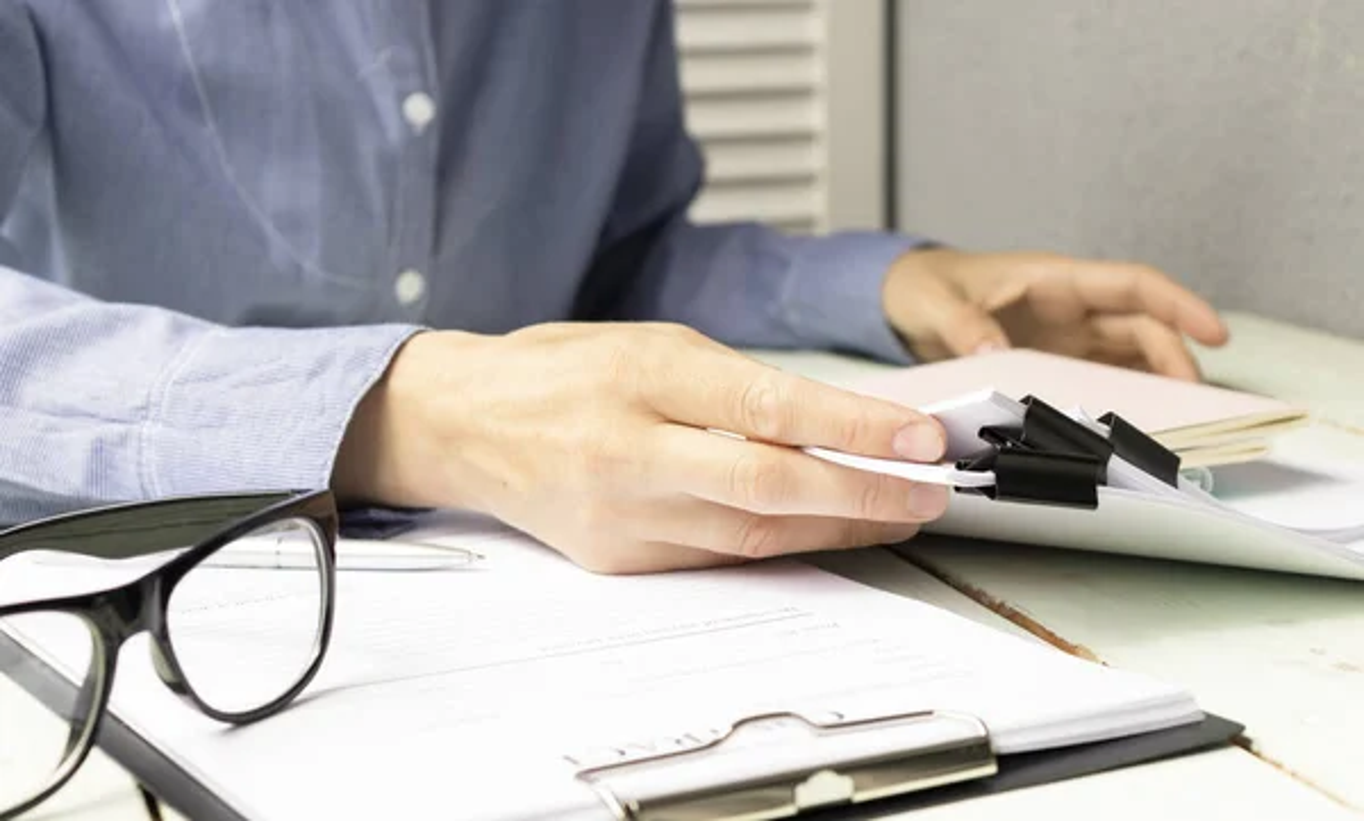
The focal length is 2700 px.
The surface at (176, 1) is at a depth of 120.4 centimeters.
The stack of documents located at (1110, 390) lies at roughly 103.7 centimeters from the camera.
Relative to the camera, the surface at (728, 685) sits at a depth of 80.8 centimeters.
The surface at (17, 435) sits 99.4 centimeters from the camera.
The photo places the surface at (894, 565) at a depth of 95.8 centimeters.
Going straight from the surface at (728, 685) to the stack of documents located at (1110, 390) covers 28.9 centimeters.
